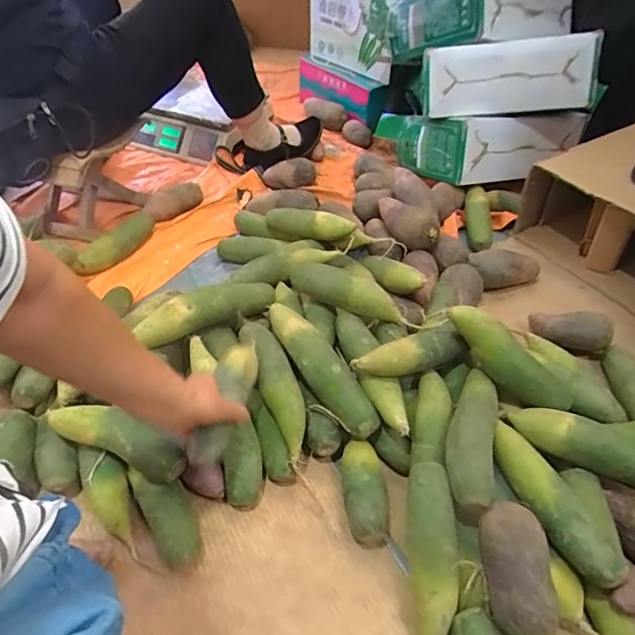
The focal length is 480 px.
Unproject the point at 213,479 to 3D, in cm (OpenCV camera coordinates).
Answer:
(-13.5, 21.2, 62.9)

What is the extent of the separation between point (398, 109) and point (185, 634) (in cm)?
132.4

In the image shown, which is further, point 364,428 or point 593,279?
point 593,279

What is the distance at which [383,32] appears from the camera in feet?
4.131

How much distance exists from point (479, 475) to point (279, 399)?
272 mm

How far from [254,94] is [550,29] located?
0.696 m

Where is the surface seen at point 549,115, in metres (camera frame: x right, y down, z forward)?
(0.532, -0.463, 1.097)

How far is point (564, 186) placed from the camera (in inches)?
37.39

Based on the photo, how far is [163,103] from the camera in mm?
1403

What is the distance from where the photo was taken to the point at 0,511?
0.970 feet

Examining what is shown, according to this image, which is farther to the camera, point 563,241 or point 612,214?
point 563,241

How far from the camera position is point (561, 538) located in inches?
20.77

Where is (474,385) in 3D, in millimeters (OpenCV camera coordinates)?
(212, 91, 647)

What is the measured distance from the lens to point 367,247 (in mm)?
1013

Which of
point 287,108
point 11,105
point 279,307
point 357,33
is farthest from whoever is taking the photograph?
point 287,108

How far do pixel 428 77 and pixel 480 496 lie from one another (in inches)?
39.54

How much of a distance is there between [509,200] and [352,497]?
81.6 cm

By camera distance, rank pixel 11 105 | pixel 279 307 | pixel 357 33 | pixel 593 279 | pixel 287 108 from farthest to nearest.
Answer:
pixel 287 108 > pixel 357 33 > pixel 593 279 > pixel 11 105 > pixel 279 307

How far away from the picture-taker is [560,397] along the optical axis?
62.5 cm

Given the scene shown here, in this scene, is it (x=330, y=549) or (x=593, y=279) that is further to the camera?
(x=593, y=279)

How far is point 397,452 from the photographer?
66.3cm

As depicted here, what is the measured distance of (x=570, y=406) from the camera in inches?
24.76

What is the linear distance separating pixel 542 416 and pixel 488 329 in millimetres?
131
